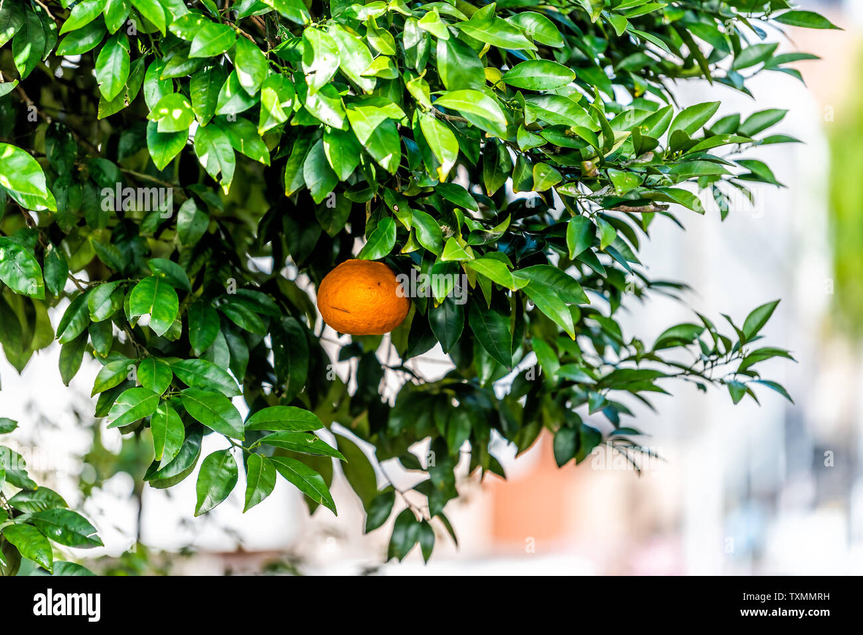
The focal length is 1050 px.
<question>I'd like to know the width of the orange fruit. (Unit: inches) Round it. Tell me briefly.</question>
<answer>The width across the orange fruit works out to 3 inches.</answer>
<question>Depth reading at the green leaf at (x=301, y=443) (inches)? Round it. Tell me briefly.</question>
<answer>Seen from the camera, the green leaf at (x=301, y=443) lies at a depth of 29 inches.</answer>
